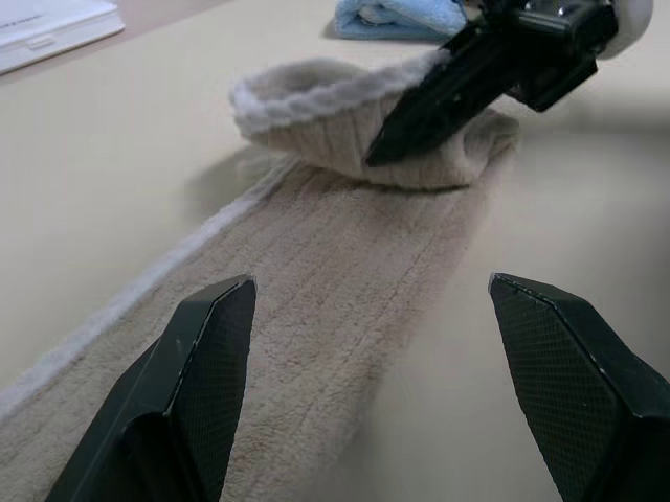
please estimate depth for the point at [333, 139]
Measure in meters. about 0.193m
What is the depth value of the point at [375, 267] (meters)? about 0.173m
If I'm looking through this camera, how far away is the point at [416, 167] (meters)? about 0.200m
Depth to the point at [474, 157], please. Measure in meters. about 0.214m
